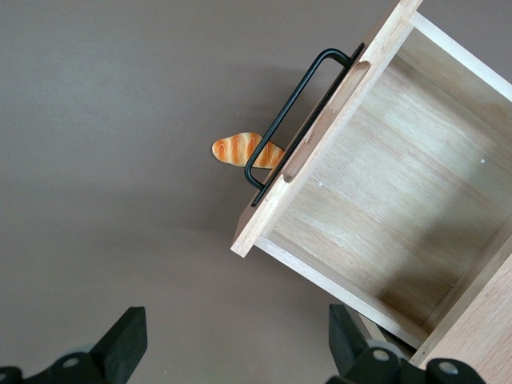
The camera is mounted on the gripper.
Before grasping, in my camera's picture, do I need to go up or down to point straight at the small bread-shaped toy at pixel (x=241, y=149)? Up.
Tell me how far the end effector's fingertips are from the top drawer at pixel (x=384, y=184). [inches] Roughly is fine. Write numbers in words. Twelve inches.
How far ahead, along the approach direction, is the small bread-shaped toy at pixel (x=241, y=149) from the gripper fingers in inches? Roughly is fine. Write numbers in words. Sixteen inches.
